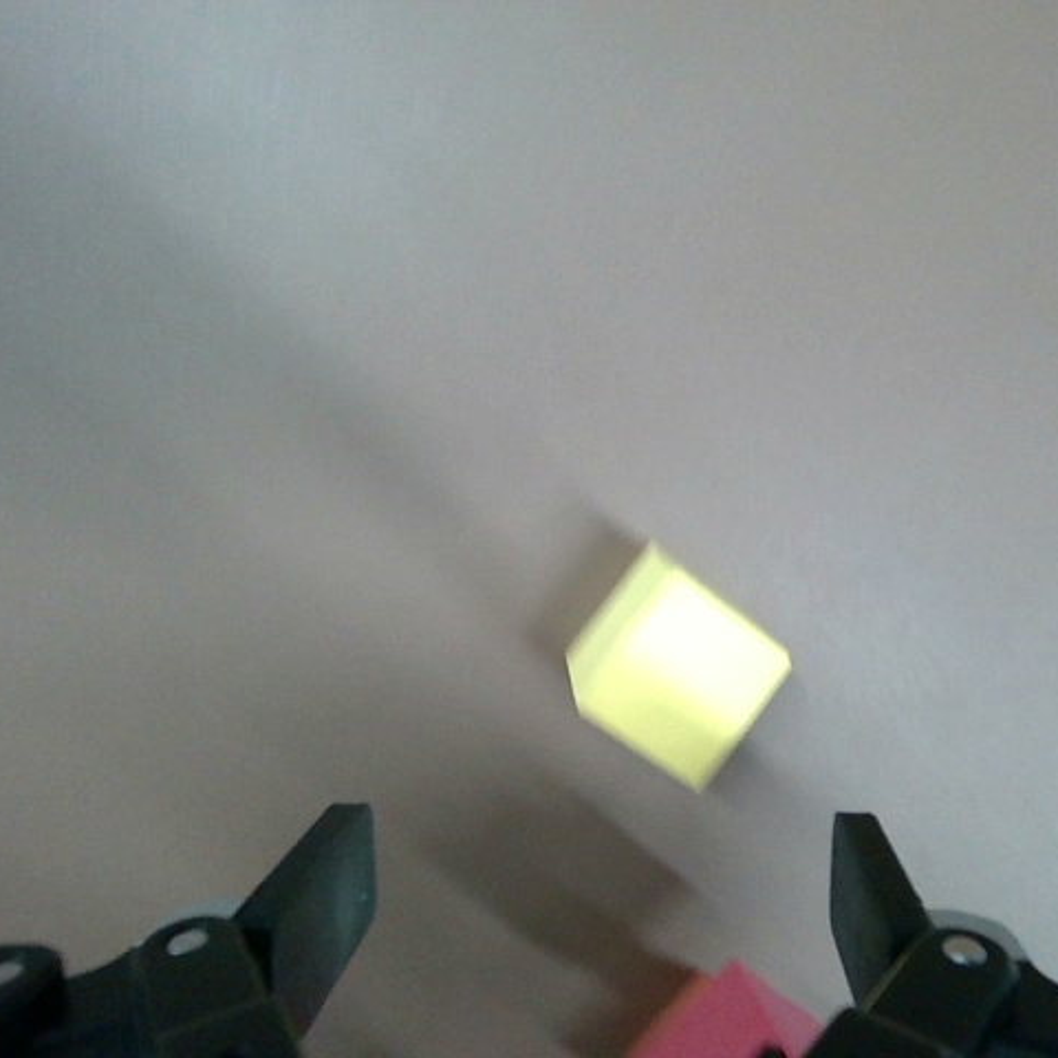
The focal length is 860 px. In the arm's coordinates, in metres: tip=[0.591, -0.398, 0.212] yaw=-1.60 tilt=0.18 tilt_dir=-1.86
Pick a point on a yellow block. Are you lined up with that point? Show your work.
Yellow block: at (677, 673)
Where the gripper would land: (549, 618)
Gap right in the picture ≈ 0.045 m
Gap up in the picture ≈ -0.012 m
Picture right, in the arm's axes = (cos(yaw), sin(yaw)) = (cos(-1.60), sin(-1.60)) = (-0.029, -1.000)
Picture up, in the arm's axes = (-sin(yaw), cos(yaw)) = (1.000, -0.029)
Move = gap right × picture right + gap up × picture up = 0.045 × (-0.029, -1.000) + (-0.012) × (1.000, -0.029) = (-0.013, -0.045) m
Target = tip + move = (0.591, -0.398) + (-0.013, -0.045) = (0.578, -0.443) m
Length of the move = √((-0.013)² + (-0.045)²) = 0.047 m
Lined up (within 0.02 m)? 0.047 ≥ 0.02, so no
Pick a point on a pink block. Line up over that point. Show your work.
Pink block: at (730, 1015)
Where the gripper would land: (549, 618)
Gap right in the picture ≈ 0.072 m
Gap up in the picture ≈ -0.183 m
Picture right, in the arm's axes = (cos(yaw), sin(yaw)) = (cos(-1.60), sin(-1.60)) = (-0.029, -1.000)
Picture up, in the arm's axes = (-sin(yaw), cos(yaw)) = (1.000, -0.029)
Move = gap right × picture right + gap up × picture up = 0.072 × (-0.029, -1.000) + (-0.183) × (1.000, -0.029) = (-0.185, -0.067) m
Target = tip + move = (0.591, -0.398) + (-0.185, -0.067) = (0.406, -0.465) m
Length of the move = √((-0.185)² + (-0.067)²) = 0.197 m
Lined up before moving (within 0.02 m)? 0.197 ≥ 0.02, so no
